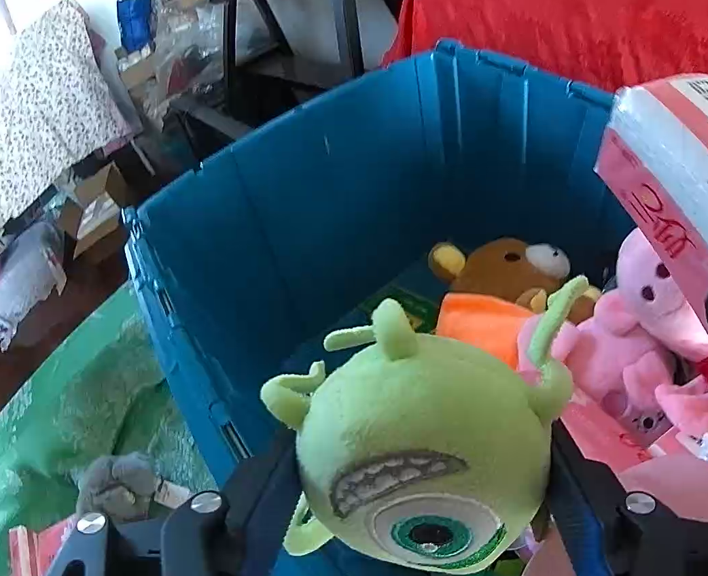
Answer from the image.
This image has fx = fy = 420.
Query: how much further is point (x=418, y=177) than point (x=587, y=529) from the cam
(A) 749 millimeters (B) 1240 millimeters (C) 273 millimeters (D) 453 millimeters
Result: (D)
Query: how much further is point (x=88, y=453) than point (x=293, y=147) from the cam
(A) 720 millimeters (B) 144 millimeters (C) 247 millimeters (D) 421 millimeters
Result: (B)
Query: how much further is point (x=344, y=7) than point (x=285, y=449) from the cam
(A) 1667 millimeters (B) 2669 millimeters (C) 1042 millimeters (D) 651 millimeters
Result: (D)
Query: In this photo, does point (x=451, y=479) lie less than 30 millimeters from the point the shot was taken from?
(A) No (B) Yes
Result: (A)
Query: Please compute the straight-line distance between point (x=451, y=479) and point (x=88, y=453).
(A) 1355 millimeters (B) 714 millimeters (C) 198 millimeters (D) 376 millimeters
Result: (B)
